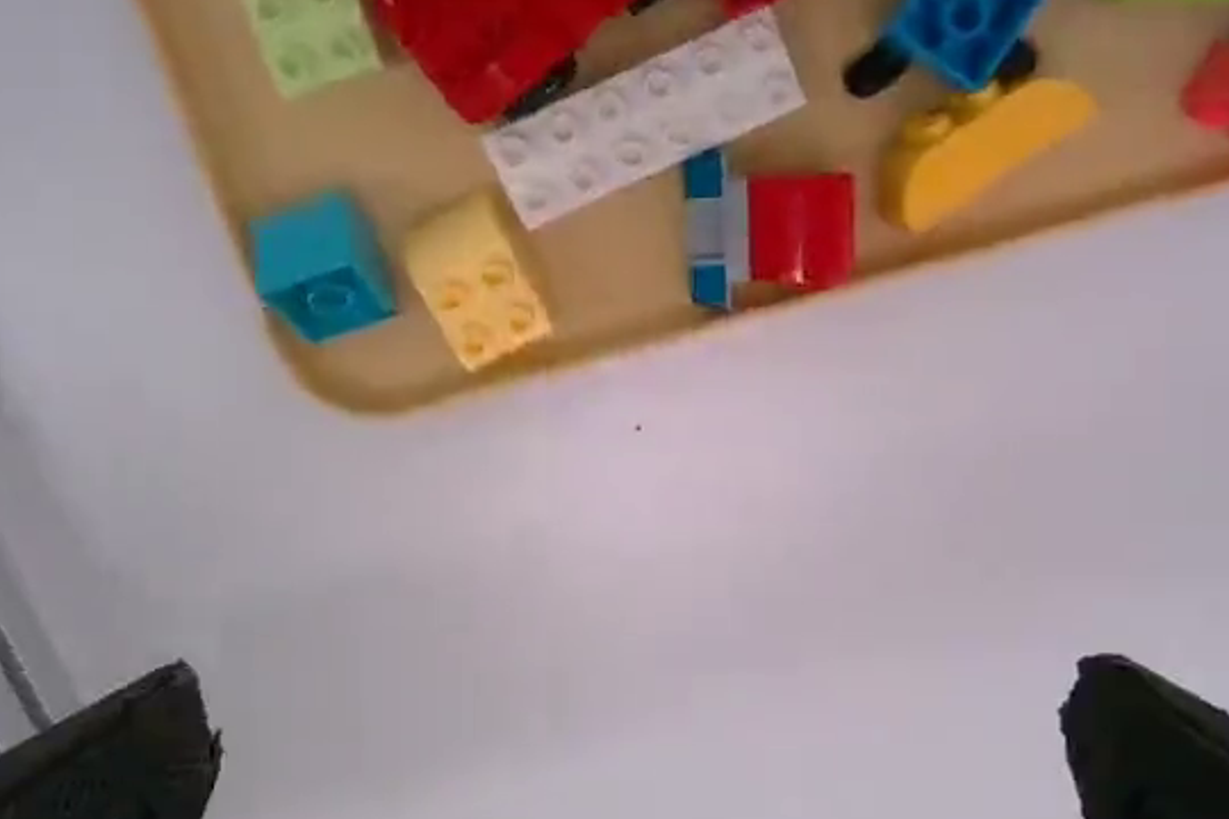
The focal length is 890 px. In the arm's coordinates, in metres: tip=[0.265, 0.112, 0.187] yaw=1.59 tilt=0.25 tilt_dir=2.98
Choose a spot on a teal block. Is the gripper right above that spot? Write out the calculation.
Teal block: at (324, 278)
Going straight down, the gripper lands at: (612, 354)
Gap right in the image ≈ -0.091 m
Gap up in the image ≈ 0.029 m
Image right, in the arm's axes = (cos(yaw), sin(yaw)) = (cos(1.59), sin(1.59)) = (-0.019, 1.000)
Image up, in the arm's axes = (-sin(yaw), cos(yaw)) = (-1.000, -0.019)
Move = gap right × image right + gap up × image up = -0.091 × (-0.019, 1.000) + 0.029 × (-1.000, -0.019) = (-0.027, -0.092) m
Target = tip + move = (0.265, 0.112) + (-0.027, -0.092) = (0.238, 0.020) m
Length of the move = √((-0.027)² + (-0.092)²) = 0.096 m
Lined up (within 0.02 m)? 0.096 ≥ 0.02, so no
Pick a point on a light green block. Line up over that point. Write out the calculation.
Light green block: at (308, 17)
Going straight down, the gripper lands at: (612, 354)
Gap right in the image ≈ -0.090 m
Gap up in the image ≈ 0.107 m
Image right, in the arm's axes = (cos(yaw), sin(yaw)) = (cos(1.59), sin(1.59)) = (-0.019, 1.000)
Image up, in the arm's axes = (-sin(yaw), cos(yaw)) = (-1.000, -0.019)
Move = gap right × image right + gap up × image up = -0.090 × (-0.019, 1.000) + 0.107 × (-1.000, -0.019) = (-0.105, -0.092) m
Target = tip + move = (0.265, 0.112) + (-0.105, -0.092) = (0.160, 0.020) m
Length of the move = √((-0.105)² + (-0.092)²) = 0.140 m
Lined up to begin with (within 0.02 m)? 0.140 ≥ 0.02, so no
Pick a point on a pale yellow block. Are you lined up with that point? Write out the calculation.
Pale yellow block: at (465, 265)
Going straight down, the gripper lands at: (612, 354)
Gap right in the image ≈ -0.047 m
Gap up in the image ≈ 0.033 m
Image right, in the arm's axes = (cos(yaw), sin(yaw)) = (cos(1.59), sin(1.59)) = (-0.019, 1.000)
Image up, in the arm's axes = (-sin(yaw), cos(yaw)) = (-1.000, -0.019)
Move = gap right × image right + gap up × image up = -0.047 × (-0.019, 1.000) + 0.033 × (-1.000, -0.019) = (-0.032, -0.048) m
Target = tip + move = (0.265, 0.112) + (-0.032, -0.048) = (0.233, 0.064) m
Length of the move = √((-0.032)² + (-0.048)²) = 0.058 m
Lined up (within 0.02 m)? 0.058 ≥ 0.02, so no
